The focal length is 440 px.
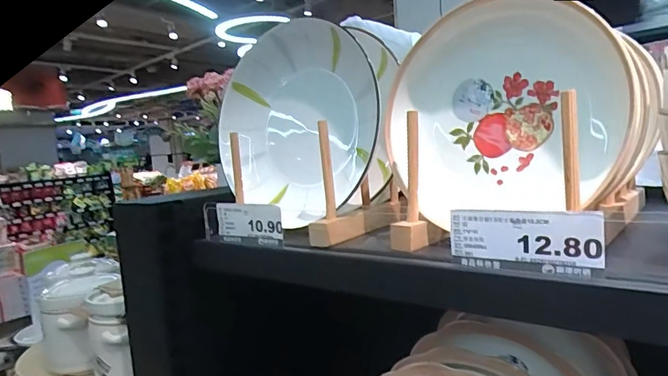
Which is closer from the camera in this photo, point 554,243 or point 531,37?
point 554,243

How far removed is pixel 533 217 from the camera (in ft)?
0.891

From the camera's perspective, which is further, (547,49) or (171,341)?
(171,341)

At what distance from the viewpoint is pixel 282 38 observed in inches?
18.09

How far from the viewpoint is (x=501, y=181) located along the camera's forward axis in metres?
0.340

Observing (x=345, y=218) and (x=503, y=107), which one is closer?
(x=503, y=107)

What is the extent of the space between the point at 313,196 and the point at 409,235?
148mm

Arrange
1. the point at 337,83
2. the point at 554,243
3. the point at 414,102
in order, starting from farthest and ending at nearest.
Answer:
the point at 337,83, the point at 414,102, the point at 554,243

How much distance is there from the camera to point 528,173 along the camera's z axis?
0.327m

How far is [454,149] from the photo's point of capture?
14.34 inches

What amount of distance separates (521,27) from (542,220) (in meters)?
0.145

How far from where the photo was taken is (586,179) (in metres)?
0.302

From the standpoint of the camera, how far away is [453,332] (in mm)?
450

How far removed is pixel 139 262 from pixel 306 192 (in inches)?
7.76

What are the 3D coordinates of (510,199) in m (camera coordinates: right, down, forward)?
(0.136, 0.009, 0.336)

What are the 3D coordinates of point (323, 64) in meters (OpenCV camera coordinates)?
(-0.011, -0.125, 0.439)

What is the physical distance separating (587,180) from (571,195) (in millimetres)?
36

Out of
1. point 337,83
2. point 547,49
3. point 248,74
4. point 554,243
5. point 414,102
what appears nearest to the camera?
point 554,243

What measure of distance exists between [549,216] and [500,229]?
0.031m

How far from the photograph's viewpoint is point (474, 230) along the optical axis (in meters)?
0.294

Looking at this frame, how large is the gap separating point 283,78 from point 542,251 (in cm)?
32.3

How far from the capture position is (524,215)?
27.5 cm

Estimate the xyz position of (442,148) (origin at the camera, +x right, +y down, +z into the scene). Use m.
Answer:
(0.092, -0.033, 0.372)
